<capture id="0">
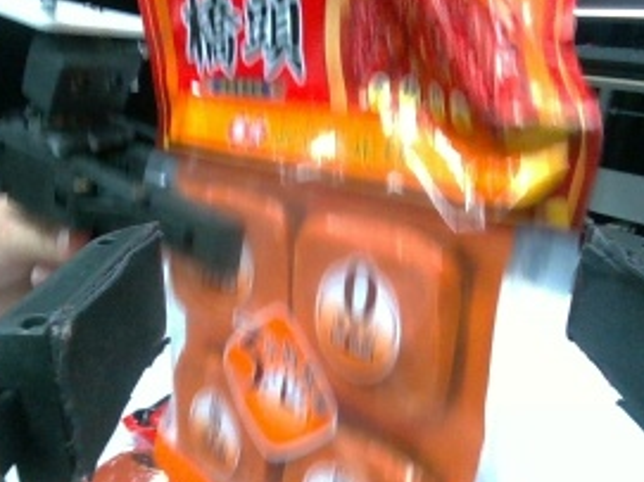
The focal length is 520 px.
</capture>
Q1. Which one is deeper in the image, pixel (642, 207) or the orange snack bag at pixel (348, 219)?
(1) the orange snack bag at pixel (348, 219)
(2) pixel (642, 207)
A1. 2

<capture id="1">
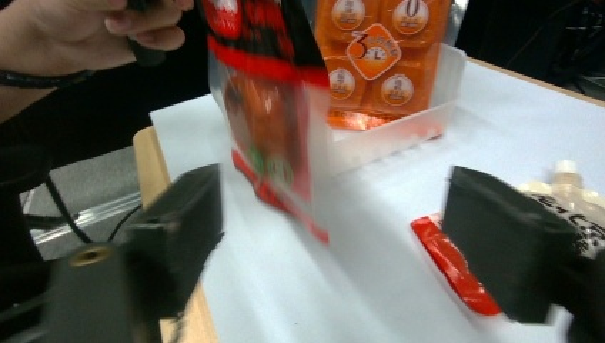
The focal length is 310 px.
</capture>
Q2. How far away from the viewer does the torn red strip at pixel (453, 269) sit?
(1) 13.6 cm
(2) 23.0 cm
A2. 2

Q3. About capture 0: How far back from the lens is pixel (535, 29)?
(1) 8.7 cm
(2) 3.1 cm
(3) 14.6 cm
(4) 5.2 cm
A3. 3

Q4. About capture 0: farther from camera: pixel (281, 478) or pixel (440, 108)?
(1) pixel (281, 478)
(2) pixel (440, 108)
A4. 1

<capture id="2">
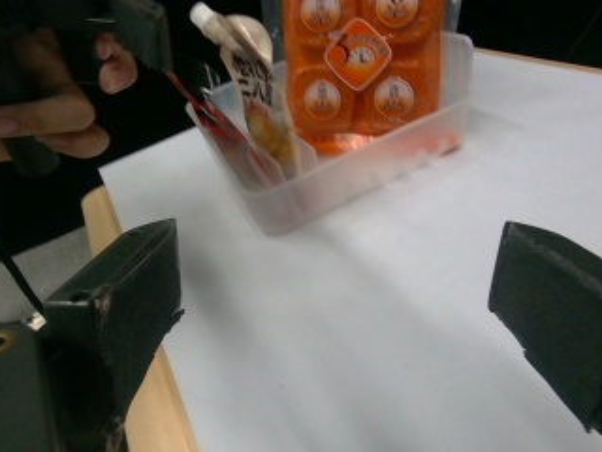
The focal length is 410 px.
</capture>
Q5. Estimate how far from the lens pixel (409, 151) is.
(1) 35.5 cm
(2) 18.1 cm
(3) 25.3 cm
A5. 1

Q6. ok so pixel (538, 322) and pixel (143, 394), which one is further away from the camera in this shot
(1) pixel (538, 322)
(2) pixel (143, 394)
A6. 2

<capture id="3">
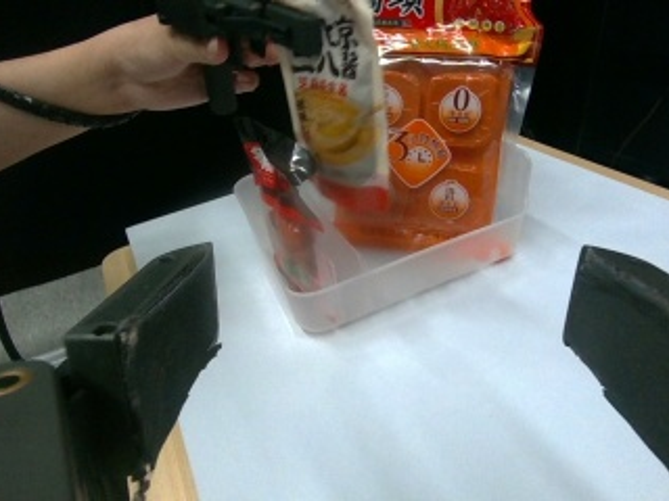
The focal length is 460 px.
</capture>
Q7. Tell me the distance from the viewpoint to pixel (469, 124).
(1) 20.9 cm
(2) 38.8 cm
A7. 2

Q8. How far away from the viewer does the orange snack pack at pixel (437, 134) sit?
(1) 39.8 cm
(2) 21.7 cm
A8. 1

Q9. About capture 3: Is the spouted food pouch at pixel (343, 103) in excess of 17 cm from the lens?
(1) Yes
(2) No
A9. 1

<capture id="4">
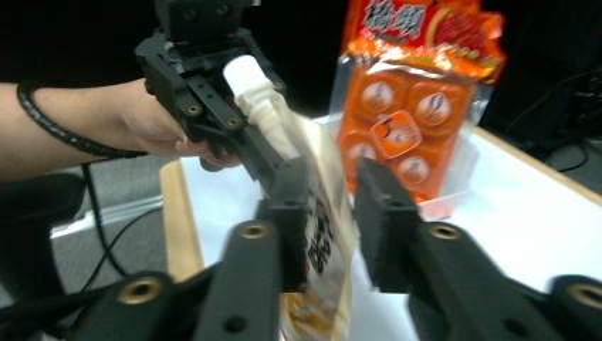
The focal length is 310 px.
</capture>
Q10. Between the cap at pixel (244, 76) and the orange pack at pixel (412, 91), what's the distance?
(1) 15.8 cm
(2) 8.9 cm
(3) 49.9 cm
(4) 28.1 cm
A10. 4

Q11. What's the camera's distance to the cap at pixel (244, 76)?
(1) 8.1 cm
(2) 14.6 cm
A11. 2

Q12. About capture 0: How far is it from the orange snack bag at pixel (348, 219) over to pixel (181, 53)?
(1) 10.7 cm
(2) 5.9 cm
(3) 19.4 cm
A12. 1

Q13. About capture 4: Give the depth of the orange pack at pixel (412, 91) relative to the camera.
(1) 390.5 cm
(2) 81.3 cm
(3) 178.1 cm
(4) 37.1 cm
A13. 4

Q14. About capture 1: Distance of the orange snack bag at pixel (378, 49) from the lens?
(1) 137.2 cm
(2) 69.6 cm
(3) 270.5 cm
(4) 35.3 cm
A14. 4

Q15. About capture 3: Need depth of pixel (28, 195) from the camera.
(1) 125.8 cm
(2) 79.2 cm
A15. 1

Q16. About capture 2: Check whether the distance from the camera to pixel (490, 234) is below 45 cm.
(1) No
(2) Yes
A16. 2

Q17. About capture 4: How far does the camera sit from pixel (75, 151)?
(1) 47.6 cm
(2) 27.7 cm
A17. 2

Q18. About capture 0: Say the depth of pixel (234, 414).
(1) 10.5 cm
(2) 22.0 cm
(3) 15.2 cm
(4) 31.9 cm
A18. 2

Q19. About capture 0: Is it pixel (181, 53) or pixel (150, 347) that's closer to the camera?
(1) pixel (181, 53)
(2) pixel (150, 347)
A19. 2

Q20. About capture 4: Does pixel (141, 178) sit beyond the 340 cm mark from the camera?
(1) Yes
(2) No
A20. 2

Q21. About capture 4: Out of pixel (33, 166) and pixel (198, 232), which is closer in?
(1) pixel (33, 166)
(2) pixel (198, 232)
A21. 1

